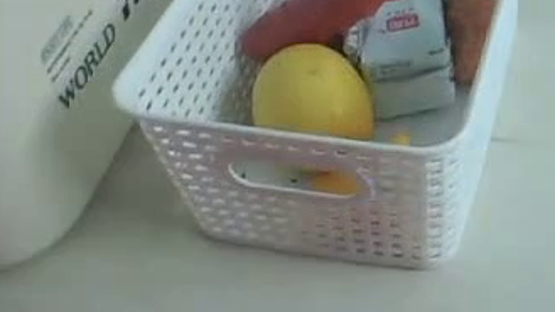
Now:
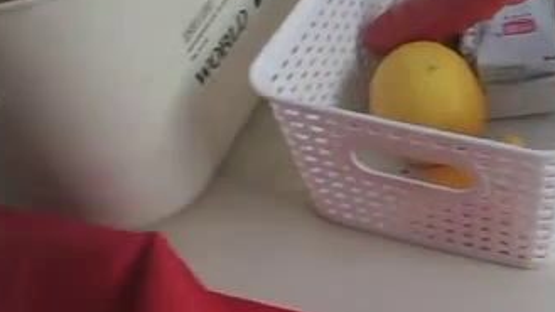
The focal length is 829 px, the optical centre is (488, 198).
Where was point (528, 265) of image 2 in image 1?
[424, 266]
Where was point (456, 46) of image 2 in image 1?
[339, 47]
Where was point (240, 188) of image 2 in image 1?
[121, 210]
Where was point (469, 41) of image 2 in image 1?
[352, 40]
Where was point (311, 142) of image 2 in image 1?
[185, 159]
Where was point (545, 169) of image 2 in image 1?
[428, 166]
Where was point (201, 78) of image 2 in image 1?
[65, 100]
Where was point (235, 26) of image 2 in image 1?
[101, 42]
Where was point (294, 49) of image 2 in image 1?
[163, 61]
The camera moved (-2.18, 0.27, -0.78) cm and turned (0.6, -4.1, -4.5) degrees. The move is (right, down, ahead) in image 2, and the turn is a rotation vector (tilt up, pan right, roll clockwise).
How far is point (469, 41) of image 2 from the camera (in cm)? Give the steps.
In image 1: (352, 40)
Lens distortion: small
With the camera's turn undone = (352, 40) rotated by (-0.6, 4.1, 4.5) degrees = (425, 43)
Parallax in x = 425 - 469 = -44 px
Pixels from centre = 425 - 488 = -63 px
Depth = (focal length * move right - pixels from centre * move ahead) / parallax = (829 * (-2.18) - (-63) * (-0.78)) / (-44) = (-1807.22 - 49.14) / (-44) = -1856.36 / (-44) = 42.2 cm
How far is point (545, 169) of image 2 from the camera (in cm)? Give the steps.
In image 1: (428, 166)
Lens distortion: small
With the camera's turn undone = (428, 166) rotated by (-0.6, 4.1, 4.5) degrees = (490, 172)
Parallax in x = 490 - 545 = -55 px
Pixels from centre = 490 - 488 = 2 px
Depth = (focal length * move right - pixels from centre * move ahead) / parallax = (829 * (-2.18) - 2 * (-0.78)) / (-55) = (-1807.22 - (-1.56)) / (-55) = -1805.66 / (-55) = 32.8 cm
